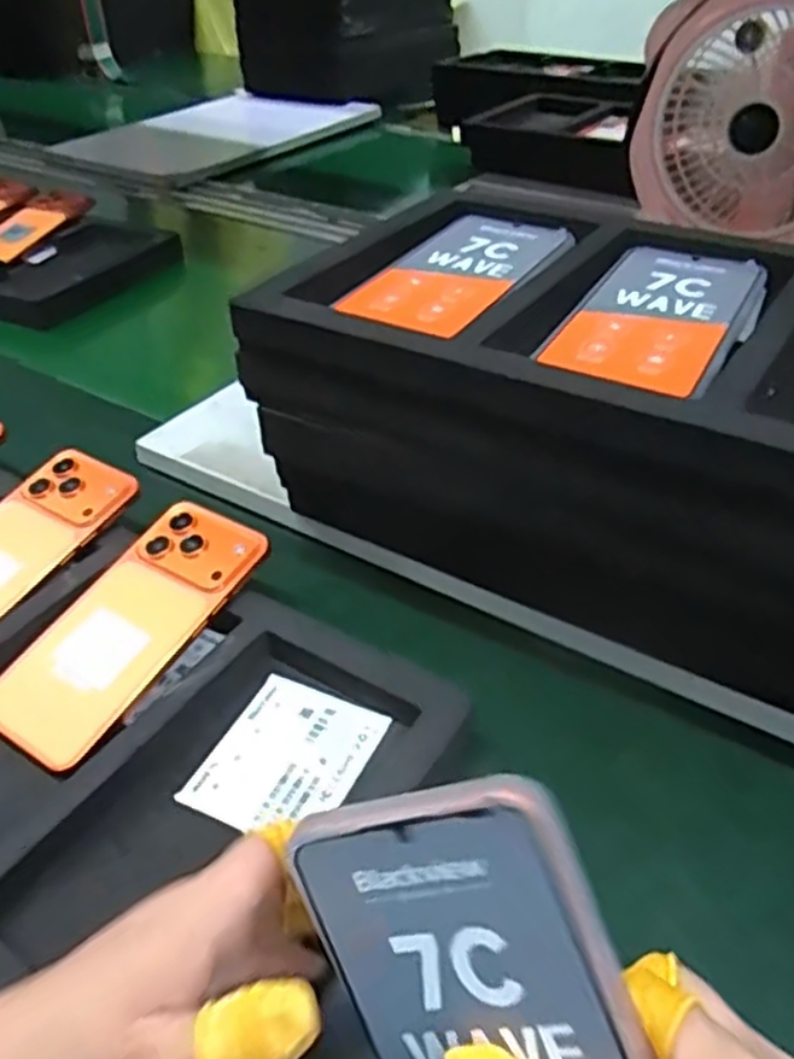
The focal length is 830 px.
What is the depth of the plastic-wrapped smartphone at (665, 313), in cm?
41.5
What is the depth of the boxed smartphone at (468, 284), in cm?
47.2
